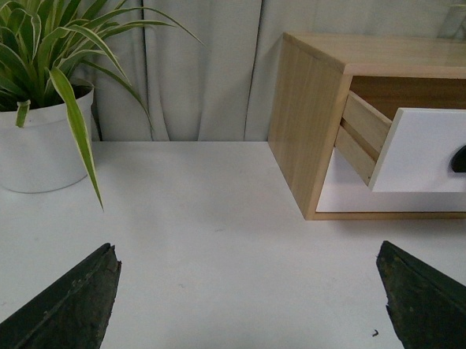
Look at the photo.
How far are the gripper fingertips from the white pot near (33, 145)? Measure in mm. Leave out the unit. 406
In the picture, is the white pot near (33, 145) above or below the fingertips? above
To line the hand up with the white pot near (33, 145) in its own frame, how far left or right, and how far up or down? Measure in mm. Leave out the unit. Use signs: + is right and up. -248, -84
